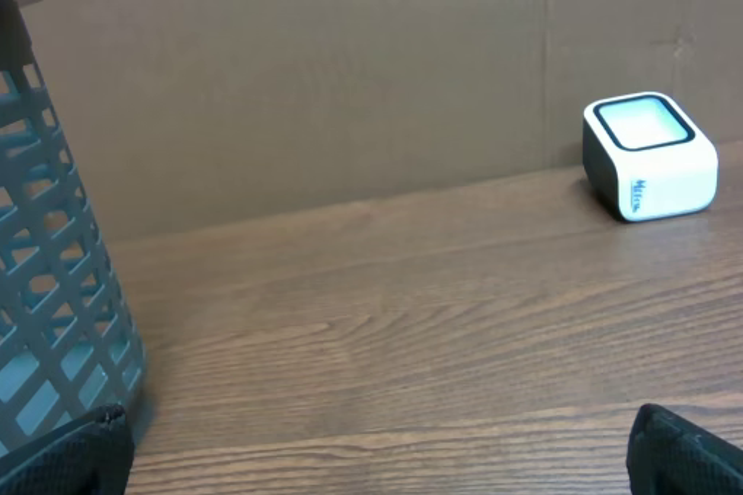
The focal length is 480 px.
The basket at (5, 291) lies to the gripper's left.
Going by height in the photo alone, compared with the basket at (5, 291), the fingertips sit lower.
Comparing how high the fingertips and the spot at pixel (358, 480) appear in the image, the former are higher.
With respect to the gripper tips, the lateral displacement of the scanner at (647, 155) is 25 cm right.
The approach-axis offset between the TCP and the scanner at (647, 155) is 36 cm.
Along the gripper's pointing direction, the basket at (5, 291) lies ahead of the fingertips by 10 cm.
